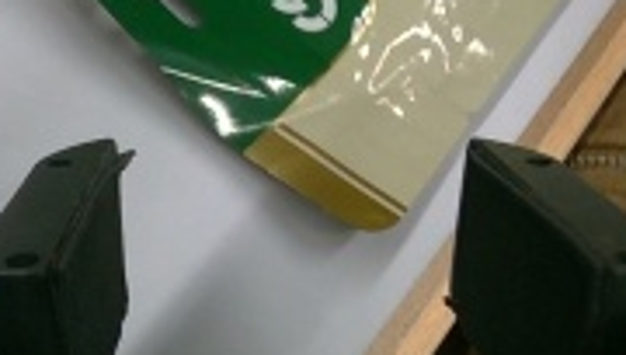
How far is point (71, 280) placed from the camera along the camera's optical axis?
0.075 m

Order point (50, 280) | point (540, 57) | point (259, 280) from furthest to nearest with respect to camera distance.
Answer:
point (540, 57), point (259, 280), point (50, 280)

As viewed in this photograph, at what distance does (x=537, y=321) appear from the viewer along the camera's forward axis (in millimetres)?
90

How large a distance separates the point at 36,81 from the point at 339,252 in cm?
6.6

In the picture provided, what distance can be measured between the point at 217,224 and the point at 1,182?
1.57 inches

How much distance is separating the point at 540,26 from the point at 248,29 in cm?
7.5

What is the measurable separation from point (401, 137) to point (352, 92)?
13 millimetres

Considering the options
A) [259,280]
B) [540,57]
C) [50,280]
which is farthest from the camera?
[540,57]

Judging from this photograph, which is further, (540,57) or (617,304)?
(540,57)

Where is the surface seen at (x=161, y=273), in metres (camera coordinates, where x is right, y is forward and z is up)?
(-0.028, 0.135, -0.017)

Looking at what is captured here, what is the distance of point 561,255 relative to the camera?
86 millimetres

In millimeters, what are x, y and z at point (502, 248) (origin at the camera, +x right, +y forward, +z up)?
(24, 99, -9)

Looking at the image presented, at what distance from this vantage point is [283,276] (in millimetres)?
143

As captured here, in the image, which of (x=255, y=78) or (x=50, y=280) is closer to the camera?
(x=50, y=280)

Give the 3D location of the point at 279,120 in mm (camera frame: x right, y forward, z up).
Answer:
(-7, 145, 11)

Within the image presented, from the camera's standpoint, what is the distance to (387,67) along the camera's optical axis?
0.161 meters

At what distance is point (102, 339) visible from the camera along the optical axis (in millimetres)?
88

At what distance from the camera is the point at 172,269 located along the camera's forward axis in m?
0.136

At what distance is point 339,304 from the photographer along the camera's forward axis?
145mm

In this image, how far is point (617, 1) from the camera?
0.650 feet

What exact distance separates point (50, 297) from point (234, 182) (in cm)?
7.6

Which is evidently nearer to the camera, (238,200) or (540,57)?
(238,200)

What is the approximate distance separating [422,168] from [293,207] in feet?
0.087
